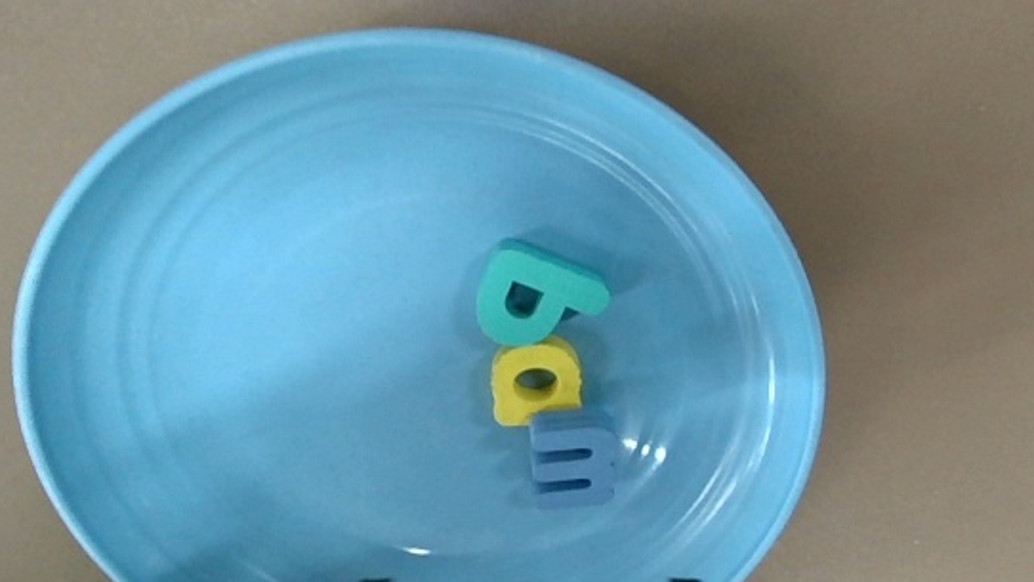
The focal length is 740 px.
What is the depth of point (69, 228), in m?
0.16
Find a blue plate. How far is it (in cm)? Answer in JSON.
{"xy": [247, 344], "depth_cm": 19.3}
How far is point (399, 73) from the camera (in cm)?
15.8
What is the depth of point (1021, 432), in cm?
23.7
